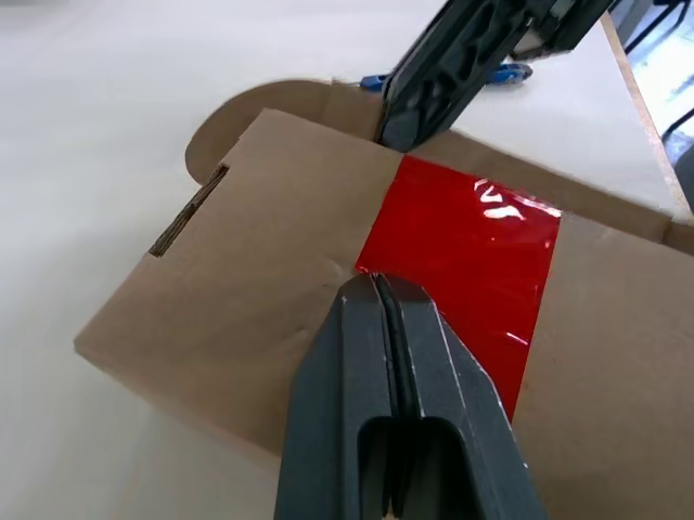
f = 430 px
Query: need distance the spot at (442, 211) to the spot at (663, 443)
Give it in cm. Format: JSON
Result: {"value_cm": 7.3}
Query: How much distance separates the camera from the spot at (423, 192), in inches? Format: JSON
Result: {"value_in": 4.8}
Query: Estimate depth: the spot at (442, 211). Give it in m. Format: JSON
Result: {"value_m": 0.120}
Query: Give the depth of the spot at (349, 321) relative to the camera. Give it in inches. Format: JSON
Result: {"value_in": 2.8}
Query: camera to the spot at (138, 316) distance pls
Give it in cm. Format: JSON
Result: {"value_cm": 9.9}
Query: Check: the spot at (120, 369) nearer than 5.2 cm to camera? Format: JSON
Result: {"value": false}
